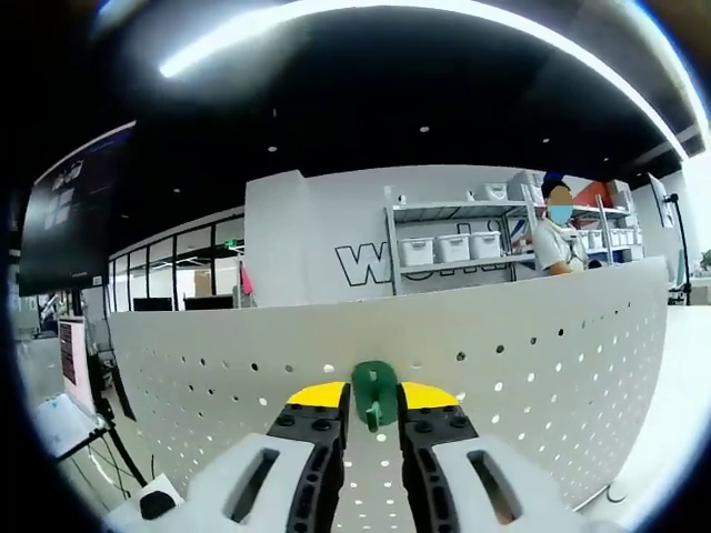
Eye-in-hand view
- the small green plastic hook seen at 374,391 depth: 0.12m
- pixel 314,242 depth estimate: 2.62m
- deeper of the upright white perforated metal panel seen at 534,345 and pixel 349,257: Pixel 349,257
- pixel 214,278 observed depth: 3.19m
